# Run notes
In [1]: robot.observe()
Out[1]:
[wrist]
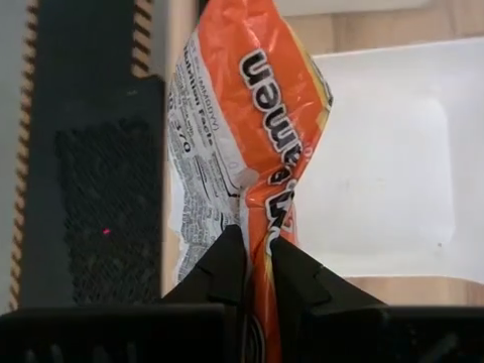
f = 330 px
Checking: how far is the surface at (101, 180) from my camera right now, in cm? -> ~57.7 cm
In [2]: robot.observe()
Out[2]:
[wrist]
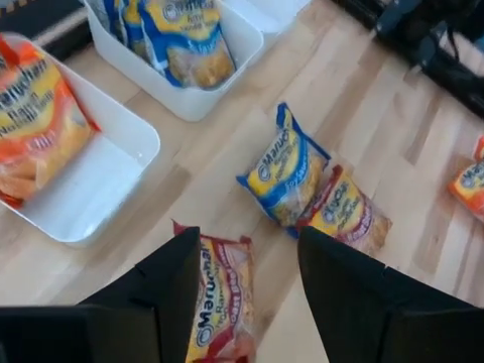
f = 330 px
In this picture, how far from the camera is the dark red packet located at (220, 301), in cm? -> ~30.6 cm
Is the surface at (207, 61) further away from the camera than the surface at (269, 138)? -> no
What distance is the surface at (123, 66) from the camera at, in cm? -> ~41.6 cm
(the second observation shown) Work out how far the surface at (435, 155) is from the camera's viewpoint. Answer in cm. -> ~58.7 cm
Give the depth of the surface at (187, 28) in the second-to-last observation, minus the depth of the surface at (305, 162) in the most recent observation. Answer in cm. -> -15.4 cm
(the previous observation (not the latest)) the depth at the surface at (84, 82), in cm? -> ~60.9 cm
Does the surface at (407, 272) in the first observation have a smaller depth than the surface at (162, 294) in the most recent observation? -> no
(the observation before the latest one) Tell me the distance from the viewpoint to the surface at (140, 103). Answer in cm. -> ~57.6 cm
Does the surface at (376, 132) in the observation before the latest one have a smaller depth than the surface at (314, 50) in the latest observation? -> yes
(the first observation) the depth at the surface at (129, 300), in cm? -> ~55.7 cm
